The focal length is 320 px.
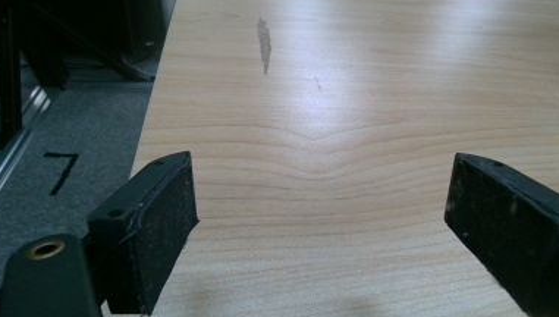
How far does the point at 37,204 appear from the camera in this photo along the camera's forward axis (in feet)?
3.283

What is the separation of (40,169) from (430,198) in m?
1.284

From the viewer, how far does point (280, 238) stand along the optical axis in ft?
0.517

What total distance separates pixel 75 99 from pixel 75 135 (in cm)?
24.1

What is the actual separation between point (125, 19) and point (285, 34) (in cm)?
131.5

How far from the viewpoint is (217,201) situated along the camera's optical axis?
0.560ft

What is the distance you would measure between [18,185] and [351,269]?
1.259 metres

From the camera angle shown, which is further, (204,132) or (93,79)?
(93,79)

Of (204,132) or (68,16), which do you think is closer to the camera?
(204,132)

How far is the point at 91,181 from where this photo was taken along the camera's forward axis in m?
1.078

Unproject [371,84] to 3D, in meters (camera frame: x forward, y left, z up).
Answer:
(0.260, -0.076, 0.061)

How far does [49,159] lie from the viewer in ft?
3.708

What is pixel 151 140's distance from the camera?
7.86 inches

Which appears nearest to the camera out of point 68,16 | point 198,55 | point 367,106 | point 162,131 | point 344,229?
point 344,229

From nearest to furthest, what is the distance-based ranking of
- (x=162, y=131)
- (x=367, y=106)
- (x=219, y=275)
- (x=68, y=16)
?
(x=219, y=275)
(x=162, y=131)
(x=367, y=106)
(x=68, y=16)

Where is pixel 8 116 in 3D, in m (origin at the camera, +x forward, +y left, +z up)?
(1.127, 0.940, 0.145)

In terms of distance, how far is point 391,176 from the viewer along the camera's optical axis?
0.626 feet

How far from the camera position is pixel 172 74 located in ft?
0.821

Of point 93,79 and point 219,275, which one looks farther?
point 93,79

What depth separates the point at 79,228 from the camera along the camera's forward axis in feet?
3.125

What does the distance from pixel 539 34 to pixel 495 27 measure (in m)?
0.048

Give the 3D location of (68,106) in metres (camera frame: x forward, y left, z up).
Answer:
(1.332, 0.868, 0.214)

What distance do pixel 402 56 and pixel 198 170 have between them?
0.729ft
